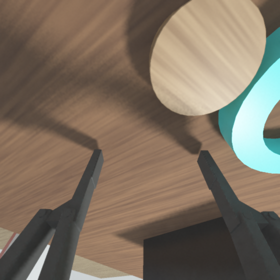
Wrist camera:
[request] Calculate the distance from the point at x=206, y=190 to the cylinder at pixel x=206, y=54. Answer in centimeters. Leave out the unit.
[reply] 16.3
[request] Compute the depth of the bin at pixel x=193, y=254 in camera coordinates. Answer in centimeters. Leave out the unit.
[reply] 21.7
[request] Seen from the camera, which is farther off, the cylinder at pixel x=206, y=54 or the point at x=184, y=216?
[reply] point at x=184, y=216
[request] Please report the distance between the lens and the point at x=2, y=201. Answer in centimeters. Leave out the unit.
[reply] 21.7
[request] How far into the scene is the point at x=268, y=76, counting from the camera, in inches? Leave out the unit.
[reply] 3.0
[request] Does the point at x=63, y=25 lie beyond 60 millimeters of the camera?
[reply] Yes
